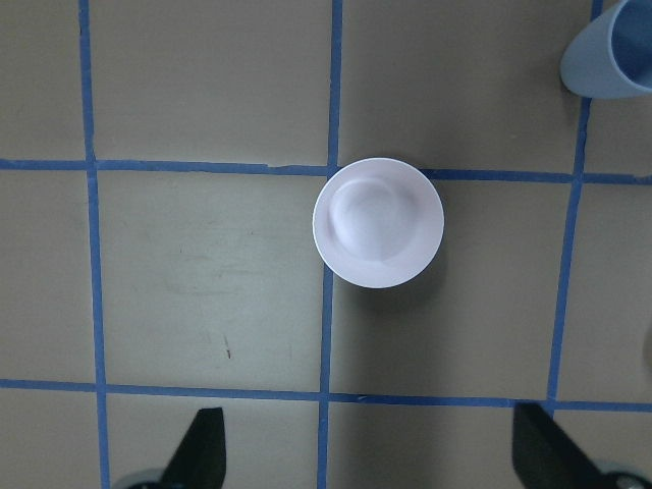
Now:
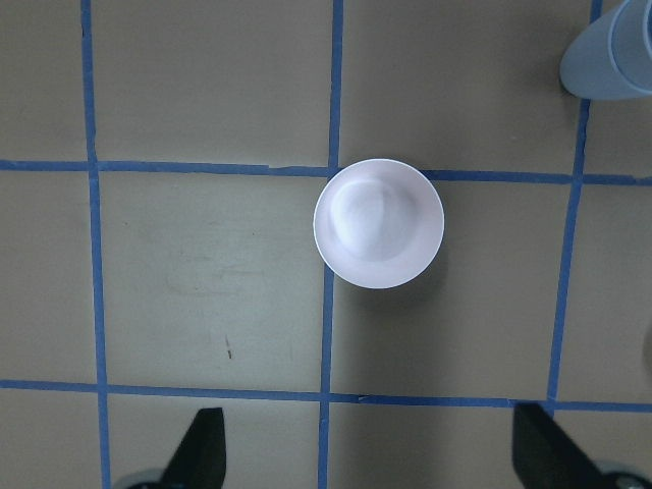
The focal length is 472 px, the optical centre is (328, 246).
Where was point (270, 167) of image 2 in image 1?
[269, 166]
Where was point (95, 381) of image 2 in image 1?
[94, 381]
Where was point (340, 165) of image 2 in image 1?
[339, 164]
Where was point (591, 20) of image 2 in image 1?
[591, 18]
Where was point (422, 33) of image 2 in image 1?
[421, 31]
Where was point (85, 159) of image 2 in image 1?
[83, 158]
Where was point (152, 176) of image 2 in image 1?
[150, 175]
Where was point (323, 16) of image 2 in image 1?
[322, 15]
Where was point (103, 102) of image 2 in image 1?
[101, 101]
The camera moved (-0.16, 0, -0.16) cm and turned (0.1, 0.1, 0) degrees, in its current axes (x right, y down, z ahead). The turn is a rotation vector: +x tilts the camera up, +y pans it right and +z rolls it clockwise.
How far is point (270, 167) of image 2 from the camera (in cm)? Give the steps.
Same point in image 1: (269, 166)
Lens distortion: small
With the camera's turn undone = (269, 166) rotated by (-0.1, -0.1, 0) degrees = (268, 167)
Disparity in x = 268 - 270 = -2 px, too small to triangulate
Depth by eye: about 46.7 cm
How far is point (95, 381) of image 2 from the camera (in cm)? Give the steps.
Same point in image 1: (94, 381)
Lens distortion: small
With the camera's turn undone = (94, 381) rotated by (-0.1, -0.1, 0) degrees = (93, 382)
Disparity in x = 93 - 95 = -2 px, too small to triangulate
Depth by eye: about 50.7 cm
